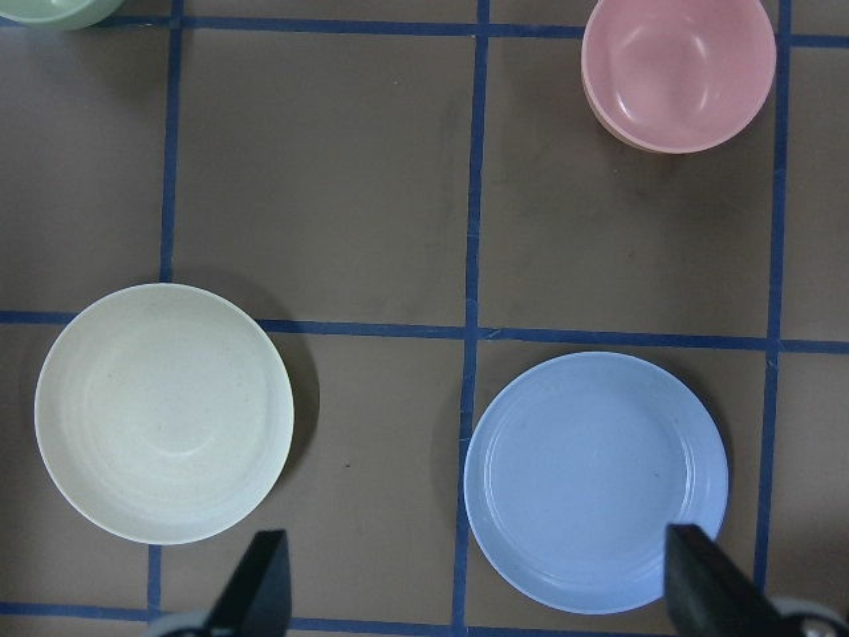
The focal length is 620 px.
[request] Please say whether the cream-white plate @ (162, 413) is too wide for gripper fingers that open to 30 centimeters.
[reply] No.
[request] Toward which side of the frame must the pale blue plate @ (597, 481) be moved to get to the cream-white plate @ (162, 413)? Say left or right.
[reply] Left.
